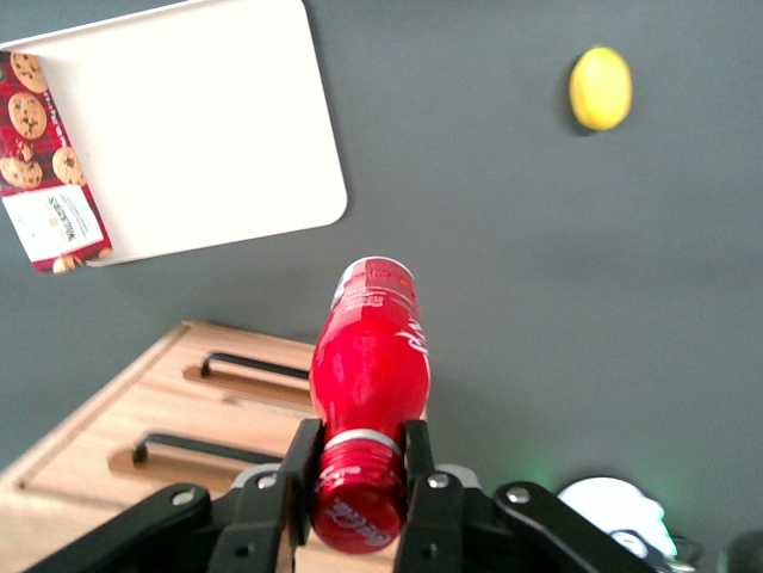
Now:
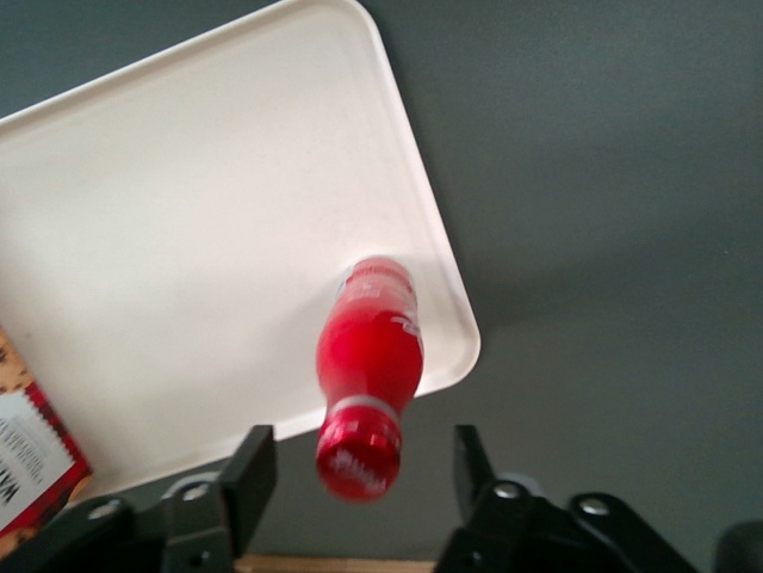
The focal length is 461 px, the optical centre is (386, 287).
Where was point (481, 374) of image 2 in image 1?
[346, 228]
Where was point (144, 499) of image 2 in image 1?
[139, 272]
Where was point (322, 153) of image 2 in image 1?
[269, 78]
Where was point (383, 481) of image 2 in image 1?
moved
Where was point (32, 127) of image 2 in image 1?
[108, 33]
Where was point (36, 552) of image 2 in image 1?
on the gripper
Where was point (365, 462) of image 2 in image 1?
moved
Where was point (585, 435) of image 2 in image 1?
hidden
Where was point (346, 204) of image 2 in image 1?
[279, 110]
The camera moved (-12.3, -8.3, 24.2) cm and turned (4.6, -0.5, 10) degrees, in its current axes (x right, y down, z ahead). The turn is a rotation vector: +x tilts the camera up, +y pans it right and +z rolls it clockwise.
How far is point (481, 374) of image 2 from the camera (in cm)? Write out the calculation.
Same point in image 1: (346, 228)
Lens distortion: small
Without the rotation = (346, 228) rotated by (-4.6, 0.5, -10) degrees = (344, 273)
Shift in x = 344 − 481 = -137 px
Pixels from centre = 344 − 386 = -42 px
Depth = (focal length × move right − pixels from centre × move ahead) / shift = (461 × (-12.3) − (-42) × 24.2) / (-137) = (-5670.3 − (-1016.4)) / (-137) = -4653.9 / (-137) = 34.0 cm
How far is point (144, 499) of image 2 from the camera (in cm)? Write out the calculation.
Same point in image 1: (139, 272)
Lens distortion: small
Without the rotation = (139, 272) rotated by (-4.6, 0.5, -10) degrees = (147, 352)
Shift in y = 352 − 499 = -147 px
Pixels from centre = 352 − 287 = 65 px
Depth = (focal length × move down − pixels from centre × move ahead) / shift = (461 × (-8.3) − 65 × 24.2) / (-147) = (-3826.3 − 1573) / (-147) = -5399.3 / (-147) = 36.7 cm
